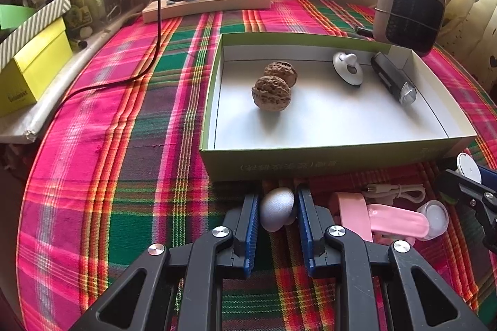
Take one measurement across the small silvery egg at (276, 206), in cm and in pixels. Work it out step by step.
Actual size: about 2.2 cm
Endpoints: (275, 188), (279, 229)
Apparent size = sqrt((279 - 275)^2 + (229 - 188)^2) = 41 px
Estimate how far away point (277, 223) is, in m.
0.102
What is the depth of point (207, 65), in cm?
21.4
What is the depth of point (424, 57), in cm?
30.3
